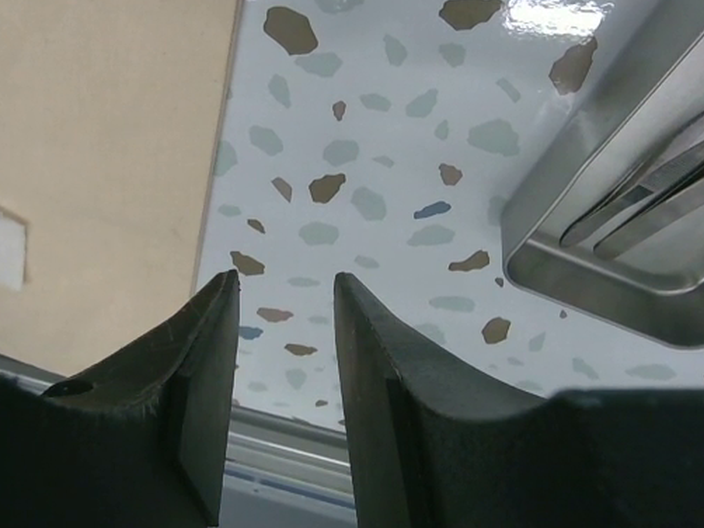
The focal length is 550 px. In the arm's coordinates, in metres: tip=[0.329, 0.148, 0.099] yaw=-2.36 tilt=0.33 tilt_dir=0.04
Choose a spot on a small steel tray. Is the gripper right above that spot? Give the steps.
Small steel tray: at (664, 291)
Where the gripper would land: (342, 125)
Error right in the image ≈ 0.140 m
Error up in the image ≈ -0.058 m
Image right, in the arm's axes = (cos(yaw), sin(yaw)) = (cos(-2.36), sin(-2.36)) = (-0.710, -0.704)
Image up, in the arm's axes = (-sin(yaw), cos(yaw)) = (0.704, -0.710)
Move = error right × image right + error up × image up = 0.140 × (-0.710, -0.704) + (-0.058) × (0.704, -0.710) = (-0.140, -0.057) m
Target = tip + move = (0.329, 0.148) + (-0.140, -0.057) = (0.189, 0.091) m
Distance to move = √((-0.140)² + (-0.057)²) = 0.151 m
Lined up (within 0.02 m)? 0.151 ≥ 0.02, so no
